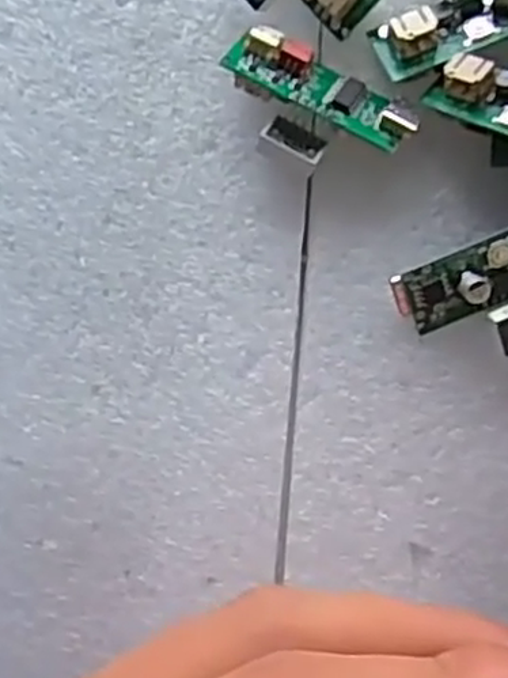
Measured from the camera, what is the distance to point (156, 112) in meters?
0.185

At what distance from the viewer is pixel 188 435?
182mm

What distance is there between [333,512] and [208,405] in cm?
3.3

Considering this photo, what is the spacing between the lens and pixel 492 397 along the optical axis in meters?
0.179

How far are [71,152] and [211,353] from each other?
5.2cm

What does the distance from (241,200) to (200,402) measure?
4.2cm

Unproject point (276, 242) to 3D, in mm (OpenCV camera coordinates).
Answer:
(4, -20, 181)

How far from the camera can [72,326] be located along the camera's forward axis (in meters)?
0.184

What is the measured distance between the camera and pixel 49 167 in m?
0.185

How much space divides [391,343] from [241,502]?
0.144 ft

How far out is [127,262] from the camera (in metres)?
0.184

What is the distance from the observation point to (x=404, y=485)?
0.587ft

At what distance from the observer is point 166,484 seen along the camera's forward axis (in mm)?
181

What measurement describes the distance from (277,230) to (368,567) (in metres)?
0.070

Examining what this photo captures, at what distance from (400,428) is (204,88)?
0.080 m

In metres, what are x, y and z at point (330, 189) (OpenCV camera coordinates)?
(0.015, -0.030, 0.180)

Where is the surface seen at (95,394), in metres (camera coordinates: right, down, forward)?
(-0.033, 0.012, 0.183)

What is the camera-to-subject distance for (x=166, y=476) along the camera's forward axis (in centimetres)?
18.2
